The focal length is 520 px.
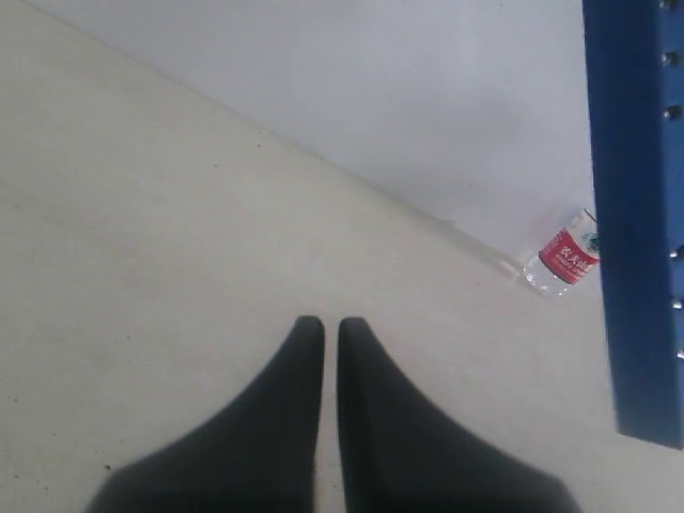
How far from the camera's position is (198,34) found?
595mm

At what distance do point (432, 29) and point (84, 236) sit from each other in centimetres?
43.4

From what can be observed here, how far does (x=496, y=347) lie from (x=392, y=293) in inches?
5.38

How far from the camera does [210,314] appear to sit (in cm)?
38.4

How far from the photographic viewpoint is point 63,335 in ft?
1.01

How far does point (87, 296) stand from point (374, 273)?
29.6 cm

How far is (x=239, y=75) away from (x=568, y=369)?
52.5cm

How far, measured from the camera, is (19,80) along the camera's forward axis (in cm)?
47.4

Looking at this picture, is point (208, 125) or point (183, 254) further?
point (208, 125)

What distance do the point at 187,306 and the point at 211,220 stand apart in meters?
0.11

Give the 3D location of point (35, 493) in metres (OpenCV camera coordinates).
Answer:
(-0.139, 0.119, 0.242)

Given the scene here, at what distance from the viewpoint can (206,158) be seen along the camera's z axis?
1.798 feet

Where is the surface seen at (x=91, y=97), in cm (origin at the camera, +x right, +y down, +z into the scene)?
(-24.2, -13.1, 51.7)

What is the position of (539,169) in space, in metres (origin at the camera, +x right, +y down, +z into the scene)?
(0.271, -0.086, 0.720)

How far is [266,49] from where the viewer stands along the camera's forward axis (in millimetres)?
609

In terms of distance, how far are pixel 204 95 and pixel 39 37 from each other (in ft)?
0.58

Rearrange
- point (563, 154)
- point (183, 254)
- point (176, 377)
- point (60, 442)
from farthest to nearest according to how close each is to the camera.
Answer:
point (563, 154), point (183, 254), point (176, 377), point (60, 442)

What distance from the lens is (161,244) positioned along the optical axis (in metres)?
0.41

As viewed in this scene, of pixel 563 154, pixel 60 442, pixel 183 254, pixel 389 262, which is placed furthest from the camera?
pixel 563 154

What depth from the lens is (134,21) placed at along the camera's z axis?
1.917 ft

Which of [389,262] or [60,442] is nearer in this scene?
[60,442]

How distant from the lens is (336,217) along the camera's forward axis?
60.6 cm

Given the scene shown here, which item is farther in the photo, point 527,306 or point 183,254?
point 527,306
